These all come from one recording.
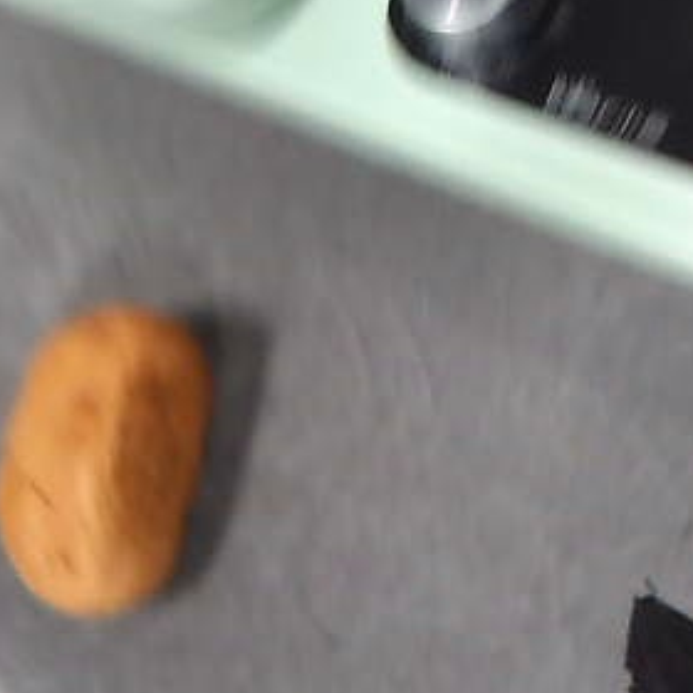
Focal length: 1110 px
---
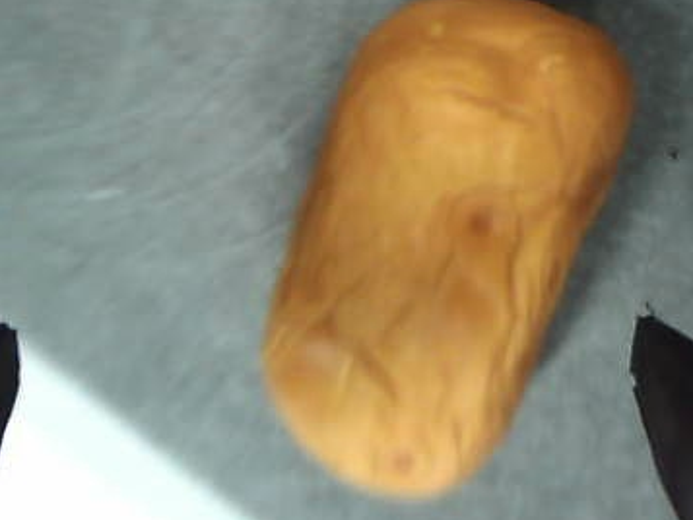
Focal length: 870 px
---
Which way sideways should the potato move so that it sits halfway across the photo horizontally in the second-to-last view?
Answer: Right
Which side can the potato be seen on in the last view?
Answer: Right
